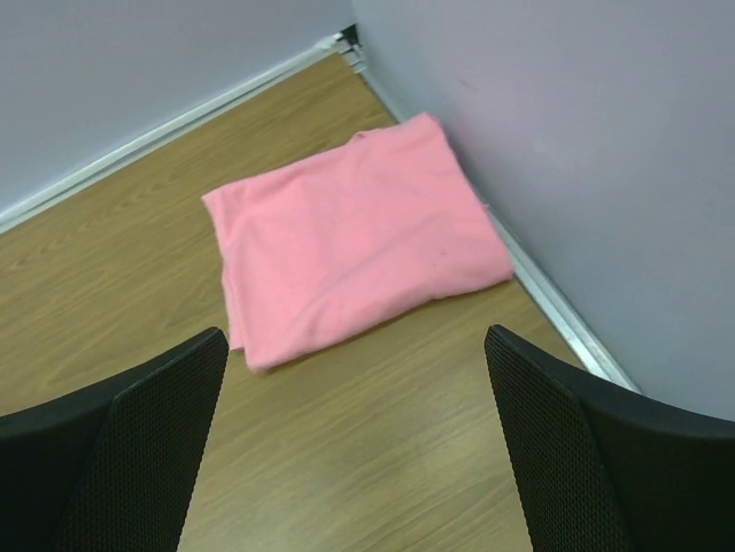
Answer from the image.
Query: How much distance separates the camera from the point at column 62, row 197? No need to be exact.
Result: I'd say 57 cm.
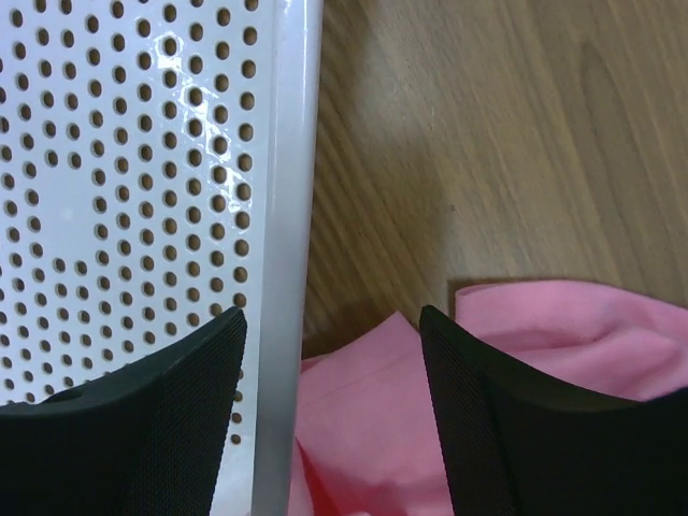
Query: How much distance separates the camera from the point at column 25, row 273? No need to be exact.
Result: I'd say 20 cm.
